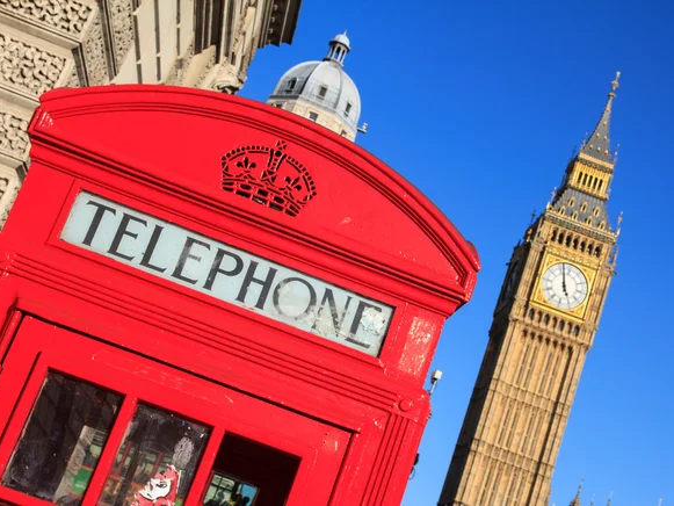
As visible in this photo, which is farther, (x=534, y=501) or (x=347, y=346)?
(x=534, y=501)

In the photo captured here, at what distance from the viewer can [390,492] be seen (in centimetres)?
251

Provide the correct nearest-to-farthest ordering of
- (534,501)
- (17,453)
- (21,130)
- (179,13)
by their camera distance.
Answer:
(17,453) → (21,130) → (179,13) → (534,501)

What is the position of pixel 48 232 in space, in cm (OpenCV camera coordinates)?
(-67, -5, 253)

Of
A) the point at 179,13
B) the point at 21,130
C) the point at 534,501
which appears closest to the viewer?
the point at 21,130

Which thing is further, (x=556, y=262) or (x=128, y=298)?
(x=556, y=262)

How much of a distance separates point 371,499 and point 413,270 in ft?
1.81

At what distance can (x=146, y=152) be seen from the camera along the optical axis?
8.67 ft

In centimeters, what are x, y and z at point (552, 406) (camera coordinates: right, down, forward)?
(1005, 716, 5032)

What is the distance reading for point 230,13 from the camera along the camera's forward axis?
24.5ft

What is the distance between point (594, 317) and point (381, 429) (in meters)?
49.8

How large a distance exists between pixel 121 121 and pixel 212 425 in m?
0.80

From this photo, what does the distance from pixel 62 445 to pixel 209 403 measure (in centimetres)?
34

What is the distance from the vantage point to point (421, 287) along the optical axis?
2.63 m

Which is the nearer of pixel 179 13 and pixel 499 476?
pixel 179 13

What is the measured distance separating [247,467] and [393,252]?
639 mm

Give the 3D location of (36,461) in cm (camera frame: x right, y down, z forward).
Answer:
(-67, 46, 241)

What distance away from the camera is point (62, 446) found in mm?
2416

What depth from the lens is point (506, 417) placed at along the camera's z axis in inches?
1958

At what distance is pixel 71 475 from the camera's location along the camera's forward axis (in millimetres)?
2394

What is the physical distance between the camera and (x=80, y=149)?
2.59 metres

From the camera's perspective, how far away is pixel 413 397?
8.37 ft

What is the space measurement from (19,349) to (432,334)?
0.96m
